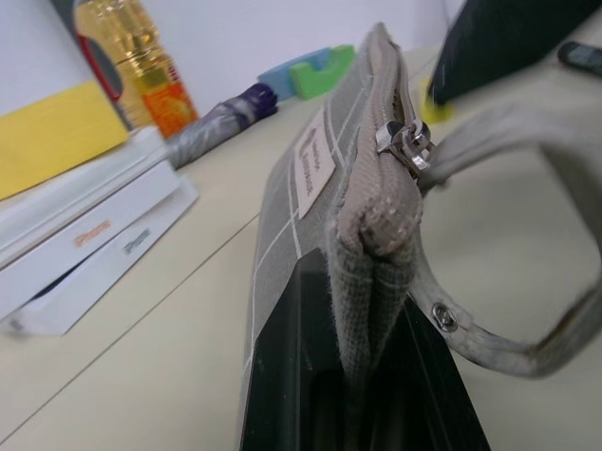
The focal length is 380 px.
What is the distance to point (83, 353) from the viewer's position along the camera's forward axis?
23.1cm

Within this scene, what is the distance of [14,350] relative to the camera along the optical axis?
264mm

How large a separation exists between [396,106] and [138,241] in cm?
27.7

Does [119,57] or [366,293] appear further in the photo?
[119,57]

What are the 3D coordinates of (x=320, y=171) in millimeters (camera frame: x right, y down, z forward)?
(7, -19, 135)

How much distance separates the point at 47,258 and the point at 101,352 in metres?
0.090

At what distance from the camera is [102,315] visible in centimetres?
26.2

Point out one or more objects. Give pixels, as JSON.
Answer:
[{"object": "grey loop strap", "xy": [529, 340]}]

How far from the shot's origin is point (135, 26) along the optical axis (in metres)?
0.513

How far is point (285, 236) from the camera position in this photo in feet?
0.443

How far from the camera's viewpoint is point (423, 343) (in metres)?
0.064

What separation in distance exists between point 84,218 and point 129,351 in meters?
0.124

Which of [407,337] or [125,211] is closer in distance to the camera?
[407,337]

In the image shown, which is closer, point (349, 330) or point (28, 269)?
point (349, 330)

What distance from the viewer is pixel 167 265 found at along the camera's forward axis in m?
0.290

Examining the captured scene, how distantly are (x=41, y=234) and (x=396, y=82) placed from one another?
0.858 ft

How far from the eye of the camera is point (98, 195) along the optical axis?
292mm

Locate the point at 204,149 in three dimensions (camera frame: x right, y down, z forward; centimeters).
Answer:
(-13.2, -10.4, 51.6)
